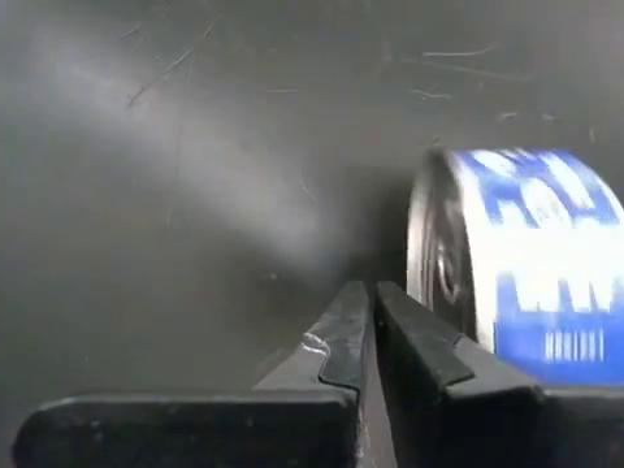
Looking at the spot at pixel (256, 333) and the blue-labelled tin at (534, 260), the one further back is the spot at pixel (256, 333).
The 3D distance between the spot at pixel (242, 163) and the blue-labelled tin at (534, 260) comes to 4.5 in.
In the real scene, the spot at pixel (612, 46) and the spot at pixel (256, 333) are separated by 6.9 in, point to point.
